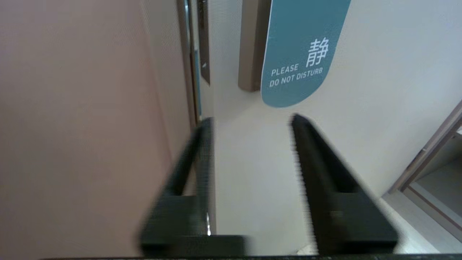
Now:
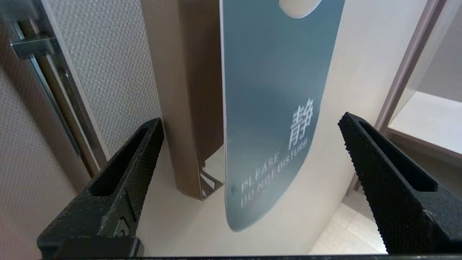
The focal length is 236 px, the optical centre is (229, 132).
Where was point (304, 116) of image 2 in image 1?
[320, 48]
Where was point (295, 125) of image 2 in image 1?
[312, 51]
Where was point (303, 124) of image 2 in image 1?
[319, 54]
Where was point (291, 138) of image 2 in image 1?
[308, 59]
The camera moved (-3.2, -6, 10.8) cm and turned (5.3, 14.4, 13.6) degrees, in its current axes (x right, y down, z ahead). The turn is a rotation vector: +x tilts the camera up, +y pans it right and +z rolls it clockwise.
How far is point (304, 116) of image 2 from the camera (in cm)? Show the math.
Same point in image 1: (320, 48)
Lens distortion: small
With the camera's turn undone = (320, 48) rotated by (-5.3, -14.4, -13.6) degrees = (238, 65)
Shift in x = 238 - 304 = -66 px
Pixels from centre = 238 - 229 = 9 px
Depth = (focal length * move right - pixels from centre * move ahead) / shift = (236 * (-3.2) - 9 * 10.8) / (-66) = (-755.2 - 97.2) / (-66) = -852.4 / (-66) = 12.9 cm
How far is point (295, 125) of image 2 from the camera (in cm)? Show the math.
Same point in image 1: (312, 51)
Lens distortion: small
With the camera's turn undone = (312, 51) rotated by (-5.3, -14.4, -13.6) degrees = (232, 68)
Shift in x = 232 - 295 = -63 px
Pixels from centre = 232 - 229 = 3 px
Depth = (focal length * move right - pixels from centre * move ahead) / shift = (236 * (-3.2) - 3 * 10.8) / (-63) = (-755.2 - 32.4) / (-63) = -787.6 / (-63) = 12.5 cm
